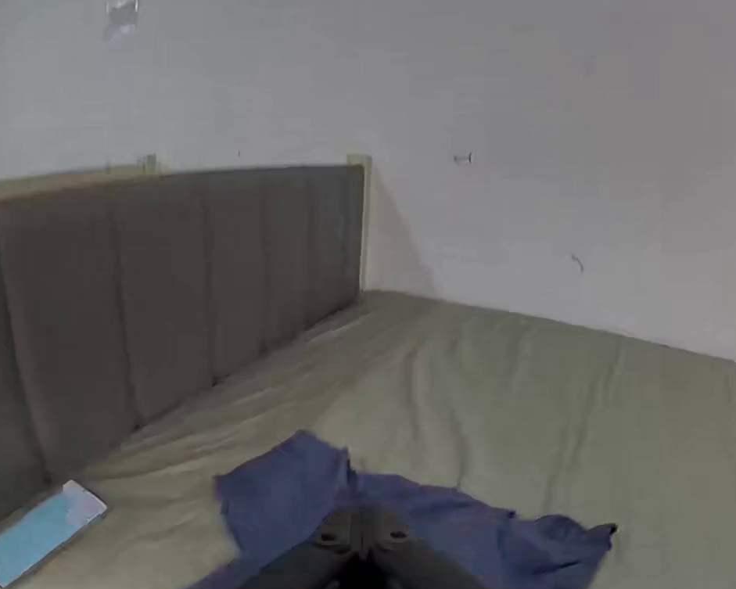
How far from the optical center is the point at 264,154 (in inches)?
52.42

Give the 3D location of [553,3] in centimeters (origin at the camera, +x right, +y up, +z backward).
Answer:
(45.8, 73.0, -90.1)

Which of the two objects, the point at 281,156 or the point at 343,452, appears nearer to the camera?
the point at 343,452

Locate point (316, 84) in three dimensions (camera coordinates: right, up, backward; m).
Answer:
(-0.147, 0.615, -1.205)

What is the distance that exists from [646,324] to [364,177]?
0.83 meters

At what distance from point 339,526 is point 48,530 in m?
0.46

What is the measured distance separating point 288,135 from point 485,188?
60.5cm

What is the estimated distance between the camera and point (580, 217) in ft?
3.37

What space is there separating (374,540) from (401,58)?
48.24 inches

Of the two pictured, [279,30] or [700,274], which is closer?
[700,274]

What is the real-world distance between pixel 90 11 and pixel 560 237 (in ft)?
6.73

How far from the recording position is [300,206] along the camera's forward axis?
2.865 ft

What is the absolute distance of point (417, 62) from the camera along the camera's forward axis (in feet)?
3.55

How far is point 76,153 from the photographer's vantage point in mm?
1700

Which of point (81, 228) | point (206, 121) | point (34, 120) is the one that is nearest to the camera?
point (81, 228)

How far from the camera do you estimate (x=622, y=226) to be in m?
0.99

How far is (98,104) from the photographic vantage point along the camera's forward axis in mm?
1561

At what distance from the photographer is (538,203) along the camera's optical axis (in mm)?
1063

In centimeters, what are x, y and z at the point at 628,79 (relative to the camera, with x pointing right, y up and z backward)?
(62.6, 53.0, -88.4)

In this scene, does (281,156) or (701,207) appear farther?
(281,156)

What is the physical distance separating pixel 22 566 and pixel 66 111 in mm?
2067

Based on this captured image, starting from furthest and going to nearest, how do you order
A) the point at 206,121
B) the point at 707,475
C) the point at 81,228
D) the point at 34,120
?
the point at 34,120, the point at 206,121, the point at 707,475, the point at 81,228

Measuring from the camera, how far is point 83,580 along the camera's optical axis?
309mm
